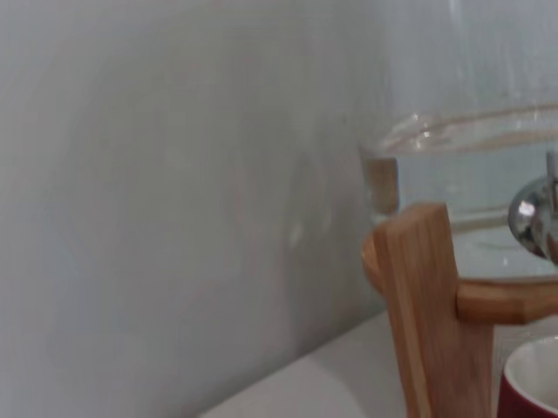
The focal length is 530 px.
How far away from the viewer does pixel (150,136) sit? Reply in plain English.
The scene depth at pixel (150,136) is 322 mm.
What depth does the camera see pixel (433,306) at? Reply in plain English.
In this image, the depth of pixel (433,306) is roughly 215 mm.
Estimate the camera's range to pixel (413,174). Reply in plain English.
The depth of pixel (413,174) is 253 mm.
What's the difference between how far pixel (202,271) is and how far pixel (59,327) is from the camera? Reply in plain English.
Pixel (202,271) is farther from the camera than pixel (59,327) by 47 mm.
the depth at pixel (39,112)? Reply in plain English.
The camera is separated from pixel (39,112) by 286 mm.
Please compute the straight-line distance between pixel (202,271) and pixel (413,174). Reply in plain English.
Measured point to point, pixel (202,271) and pixel (413,174) are 163 mm apart.
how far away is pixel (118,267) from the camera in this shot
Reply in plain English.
Pixel (118,267) appears at a camera distance of 322 mm.
